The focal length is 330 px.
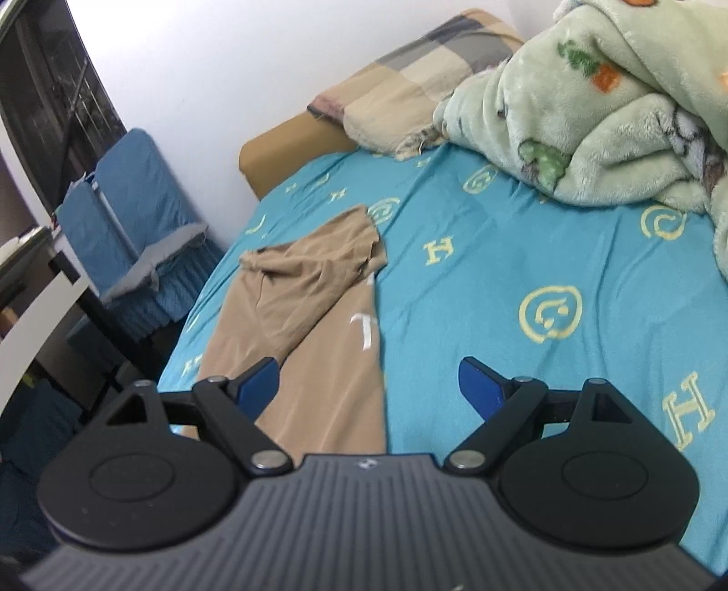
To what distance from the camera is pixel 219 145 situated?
43.87 inches

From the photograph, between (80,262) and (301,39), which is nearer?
(301,39)

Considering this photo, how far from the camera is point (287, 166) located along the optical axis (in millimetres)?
1022

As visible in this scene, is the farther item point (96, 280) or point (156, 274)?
point (96, 280)

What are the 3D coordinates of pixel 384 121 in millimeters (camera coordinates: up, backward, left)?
(394, -779, -38)

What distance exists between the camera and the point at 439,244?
416mm

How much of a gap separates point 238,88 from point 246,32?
0.705ft

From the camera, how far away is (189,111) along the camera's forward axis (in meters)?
1.03

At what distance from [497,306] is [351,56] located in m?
1.04

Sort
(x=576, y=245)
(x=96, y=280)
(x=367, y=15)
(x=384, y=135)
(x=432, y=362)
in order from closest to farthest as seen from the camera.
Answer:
(x=432, y=362) → (x=576, y=245) → (x=384, y=135) → (x=367, y=15) → (x=96, y=280)

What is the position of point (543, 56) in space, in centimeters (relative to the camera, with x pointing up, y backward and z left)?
(27.2, -30.4, -21.2)

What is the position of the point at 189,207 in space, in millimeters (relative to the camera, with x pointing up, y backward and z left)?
(294, -1232, 741)

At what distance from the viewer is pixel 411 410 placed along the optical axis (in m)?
0.25

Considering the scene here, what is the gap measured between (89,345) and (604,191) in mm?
1697

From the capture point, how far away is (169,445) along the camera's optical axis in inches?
1.99

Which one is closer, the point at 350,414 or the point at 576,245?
the point at 350,414

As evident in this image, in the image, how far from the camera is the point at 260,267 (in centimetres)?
45.1

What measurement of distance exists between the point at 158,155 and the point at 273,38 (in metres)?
0.64

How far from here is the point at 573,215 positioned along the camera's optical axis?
35.2 centimetres

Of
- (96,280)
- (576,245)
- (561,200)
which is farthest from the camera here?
(96,280)

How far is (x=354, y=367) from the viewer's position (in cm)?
28.8

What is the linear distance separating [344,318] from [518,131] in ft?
1.01

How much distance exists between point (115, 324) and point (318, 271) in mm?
718
